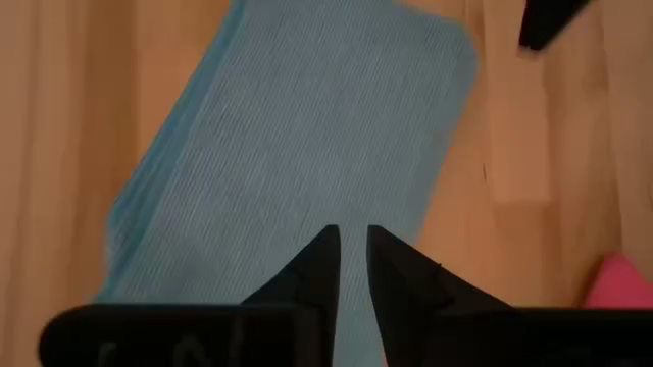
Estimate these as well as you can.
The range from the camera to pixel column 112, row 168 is 15.7 centimetres.
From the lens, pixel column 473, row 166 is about 19.4 centimetres away.
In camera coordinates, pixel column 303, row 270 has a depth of 7.2 centimetres.
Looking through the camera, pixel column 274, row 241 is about 16.7 centimetres away.
